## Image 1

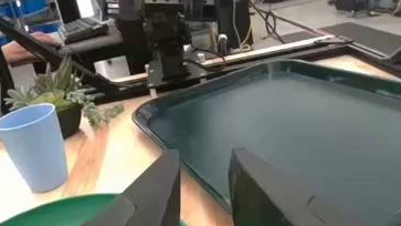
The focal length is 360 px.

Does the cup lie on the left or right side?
left
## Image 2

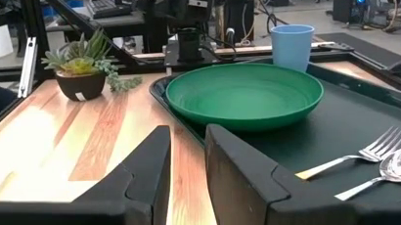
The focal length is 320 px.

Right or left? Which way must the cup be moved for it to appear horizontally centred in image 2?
left
